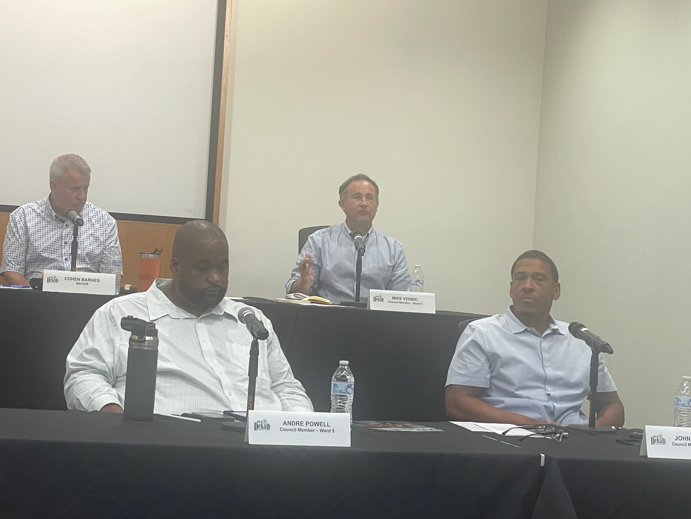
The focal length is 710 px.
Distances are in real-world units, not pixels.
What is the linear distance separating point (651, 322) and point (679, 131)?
1.02 meters

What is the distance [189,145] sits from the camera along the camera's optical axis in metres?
4.88

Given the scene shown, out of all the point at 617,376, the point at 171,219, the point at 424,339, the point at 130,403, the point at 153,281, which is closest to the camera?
the point at 130,403

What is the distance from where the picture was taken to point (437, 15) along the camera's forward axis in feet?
17.2

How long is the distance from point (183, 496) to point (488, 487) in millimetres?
577

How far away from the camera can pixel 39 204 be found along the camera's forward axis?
3957 millimetres

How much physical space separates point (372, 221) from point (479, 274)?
1.03 metres

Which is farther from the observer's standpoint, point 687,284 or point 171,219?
point 171,219

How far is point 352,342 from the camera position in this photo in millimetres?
3121

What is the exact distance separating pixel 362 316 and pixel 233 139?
2301 millimetres

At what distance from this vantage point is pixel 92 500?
1235 millimetres

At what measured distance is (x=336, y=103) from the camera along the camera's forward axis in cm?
512

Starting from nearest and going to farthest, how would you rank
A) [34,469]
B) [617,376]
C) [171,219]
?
[34,469], [617,376], [171,219]

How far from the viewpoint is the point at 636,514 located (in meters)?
1.44

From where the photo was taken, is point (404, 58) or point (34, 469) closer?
point (34, 469)

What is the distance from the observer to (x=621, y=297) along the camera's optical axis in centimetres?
412

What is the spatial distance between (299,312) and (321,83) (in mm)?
2514

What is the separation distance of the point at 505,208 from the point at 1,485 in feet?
15.1

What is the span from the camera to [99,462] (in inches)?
48.6

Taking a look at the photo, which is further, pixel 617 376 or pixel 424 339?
pixel 617 376

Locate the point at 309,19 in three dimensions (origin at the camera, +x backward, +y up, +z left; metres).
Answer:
(-5.07, 1.70, 0.26)

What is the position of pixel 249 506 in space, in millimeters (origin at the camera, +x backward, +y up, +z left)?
(-1294, -447, 173)

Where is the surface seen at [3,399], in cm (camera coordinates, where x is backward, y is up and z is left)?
(-283, -55, 135)
